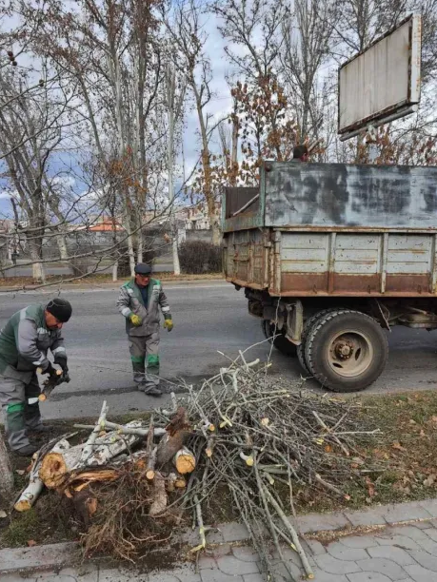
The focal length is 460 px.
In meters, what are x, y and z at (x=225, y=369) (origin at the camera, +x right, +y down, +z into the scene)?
(0.06, 0.70, 4.02)

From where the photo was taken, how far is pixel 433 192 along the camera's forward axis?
4.84 meters

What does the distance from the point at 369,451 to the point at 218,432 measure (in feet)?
4.34

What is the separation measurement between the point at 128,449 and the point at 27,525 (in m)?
0.75

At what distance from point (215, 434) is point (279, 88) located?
53.6 feet

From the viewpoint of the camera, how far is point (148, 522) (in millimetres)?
2697

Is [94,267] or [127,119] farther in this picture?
[127,119]

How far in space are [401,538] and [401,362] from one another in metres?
4.02

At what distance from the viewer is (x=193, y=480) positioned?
3088mm

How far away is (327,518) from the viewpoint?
9.49ft

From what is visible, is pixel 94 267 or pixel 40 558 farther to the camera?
pixel 94 267

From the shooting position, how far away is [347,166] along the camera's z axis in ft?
15.4

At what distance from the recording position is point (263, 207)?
15.2 ft

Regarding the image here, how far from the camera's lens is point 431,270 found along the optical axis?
5.00m

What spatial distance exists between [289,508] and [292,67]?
68.7 feet

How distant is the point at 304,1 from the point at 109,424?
21835 mm

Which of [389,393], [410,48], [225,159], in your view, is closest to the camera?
[389,393]

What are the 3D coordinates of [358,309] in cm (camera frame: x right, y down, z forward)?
(166, 22, 540)

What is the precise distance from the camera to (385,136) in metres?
16.4

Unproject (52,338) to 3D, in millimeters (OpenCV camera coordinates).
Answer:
(-1499, 427, 4112)

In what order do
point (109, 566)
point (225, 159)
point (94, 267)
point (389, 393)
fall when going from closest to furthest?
point (109, 566) → point (94, 267) → point (389, 393) → point (225, 159)

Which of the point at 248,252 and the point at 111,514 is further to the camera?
the point at 248,252

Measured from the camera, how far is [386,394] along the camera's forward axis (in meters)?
5.04
